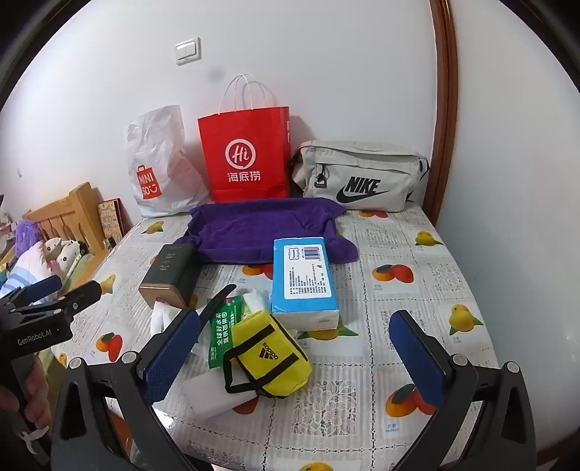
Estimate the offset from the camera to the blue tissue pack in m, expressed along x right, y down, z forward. (0.013, 0.074, 0.285)
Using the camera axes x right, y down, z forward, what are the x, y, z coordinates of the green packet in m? (-0.094, 0.100, 0.296)
